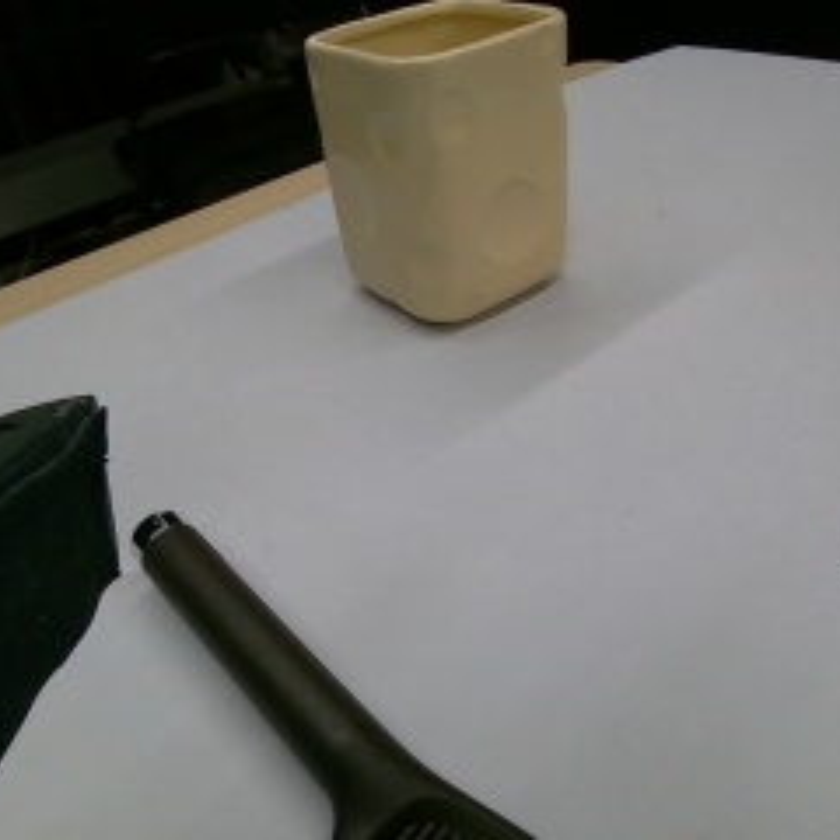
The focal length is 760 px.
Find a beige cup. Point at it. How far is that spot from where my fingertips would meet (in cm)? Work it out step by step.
Where the fingertips would meet: pixel (495, 470), depth ≈ 11.4 cm
Beige cup: pixel (439, 75), depth ≈ 25.5 cm
Ahead = object depth − fingertip depth = 25.5 − 11.4 = 14.1 cm
Right of the fingertips ≈ -0.7 cm
Down from the fingertips ≈ -12.4 cm
Total distance = √(ahead² + right² + down²) = √(14.1² + (-0.7)² + (-12.4)²) = 18.8 cm
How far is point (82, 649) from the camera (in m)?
0.215
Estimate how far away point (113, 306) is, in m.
0.379
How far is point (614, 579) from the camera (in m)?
0.214
